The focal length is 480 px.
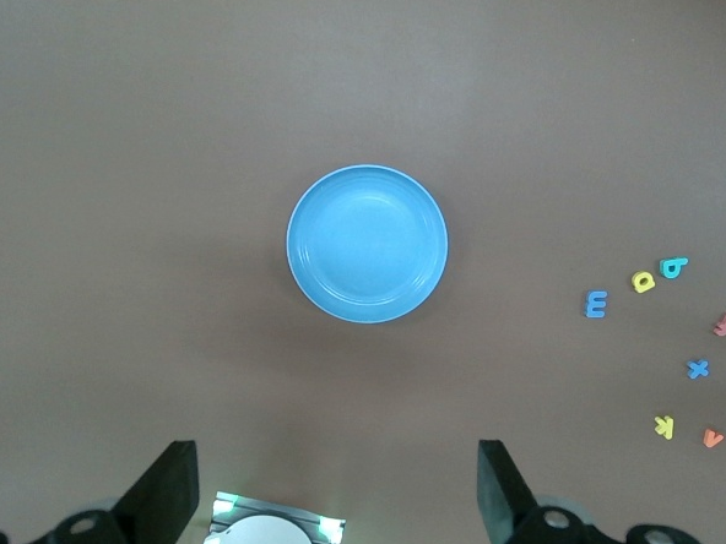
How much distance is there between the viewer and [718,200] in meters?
0.591

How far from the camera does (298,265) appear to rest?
59.2 centimetres

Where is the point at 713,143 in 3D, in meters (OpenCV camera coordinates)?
(0.431, -0.158, 0.574)

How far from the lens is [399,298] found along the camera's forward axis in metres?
0.607

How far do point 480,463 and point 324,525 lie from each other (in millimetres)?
648

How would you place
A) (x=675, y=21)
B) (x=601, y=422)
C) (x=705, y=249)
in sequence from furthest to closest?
(x=601, y=422) > (x=705, y=249) > (x=675, y=21)

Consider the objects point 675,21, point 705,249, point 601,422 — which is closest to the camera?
point 675,21

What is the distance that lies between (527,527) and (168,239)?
58.8 centimetres

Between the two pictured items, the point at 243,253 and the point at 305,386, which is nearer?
the point at 243,253

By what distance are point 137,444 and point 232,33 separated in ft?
1.858

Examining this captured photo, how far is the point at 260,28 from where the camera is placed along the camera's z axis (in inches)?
21.62

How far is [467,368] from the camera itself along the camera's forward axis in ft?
2.123

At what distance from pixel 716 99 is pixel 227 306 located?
0.660m

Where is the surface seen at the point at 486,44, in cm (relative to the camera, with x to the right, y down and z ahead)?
(14.4, -26.6, 55.0)

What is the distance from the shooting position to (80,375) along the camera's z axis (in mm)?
655

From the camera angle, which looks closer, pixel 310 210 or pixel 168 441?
pixel 310 210

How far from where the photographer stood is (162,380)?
0.656m

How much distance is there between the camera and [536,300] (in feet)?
2.045

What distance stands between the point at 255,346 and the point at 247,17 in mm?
406

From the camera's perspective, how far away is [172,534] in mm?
129

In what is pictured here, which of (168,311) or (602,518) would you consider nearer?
(168,311)

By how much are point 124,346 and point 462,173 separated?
0.502 m

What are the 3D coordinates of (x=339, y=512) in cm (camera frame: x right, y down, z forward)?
(-3.6, 35.9, 70.5)
